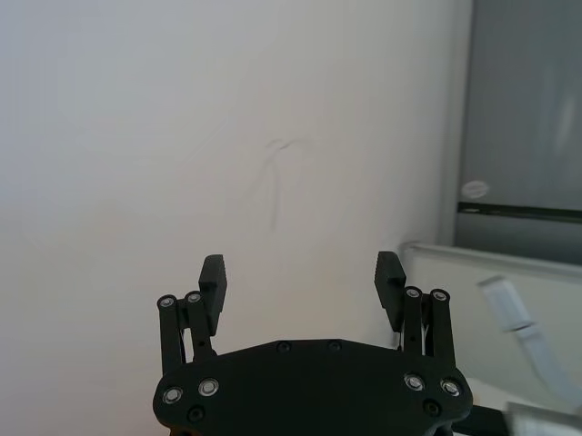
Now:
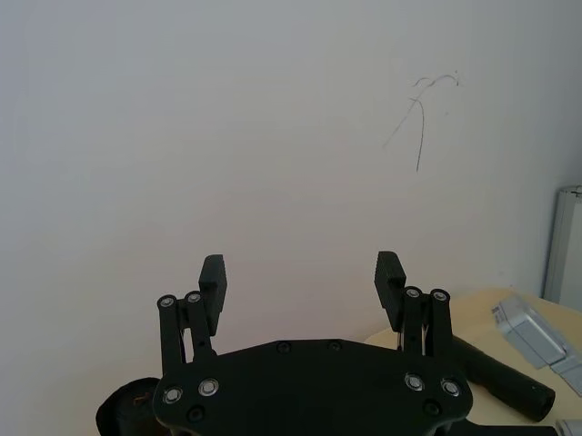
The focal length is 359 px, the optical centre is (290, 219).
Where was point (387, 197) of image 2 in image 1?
[241, 257]
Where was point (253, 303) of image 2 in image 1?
[66, 395]
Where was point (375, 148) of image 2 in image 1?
[225, 207]
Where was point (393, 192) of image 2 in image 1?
[246, 251]
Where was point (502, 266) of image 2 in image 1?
[357, 317]
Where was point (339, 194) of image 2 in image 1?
[185, 256]
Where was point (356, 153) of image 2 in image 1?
[205, 211]
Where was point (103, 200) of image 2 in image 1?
out of view
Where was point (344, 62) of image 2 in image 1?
[189, 117]
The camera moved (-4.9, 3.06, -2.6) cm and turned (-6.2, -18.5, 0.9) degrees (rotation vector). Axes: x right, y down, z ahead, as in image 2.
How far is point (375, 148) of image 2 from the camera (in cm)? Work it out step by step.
Same point in image 1: (225, 207)
Lens distortion: small
Without the rotation = (225, 207) rotated by (6.2, 18.5, -0.9) degrees = (342, 168)
Parallax in x = 342 - 375 = -33 px
Pixels from centre = 342 - 290 = 52 px
Depth = (focal length * move right - pixels from centre * move ahead) / parallax = (359 * (-4.9) - 52 * (-2.6)) / (-33) = (-1759.1 - (-135.2)) / (-33) = -1623.9 / (-33) = 49.2 cm
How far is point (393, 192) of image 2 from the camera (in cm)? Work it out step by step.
Same point in image 1: (246, 251)
Lens distortion: small
Without the rotation = (246, 251) rotated by (6.2, 18.5, -0.9) degrees = (363, 212)
Parallax in x = 363 - 393 = -30 px
Pixels from centre = 363 - 290 = 73 px
Depth = (focal length * move right - pixels from centre * move ahead) / parallax = (359 * (-4.9) - 73 * (-2.6)) / (-30) = (-1759.1 - (-189.8)) / (-30) = -1569.3 / (-30) = 52.3 cm
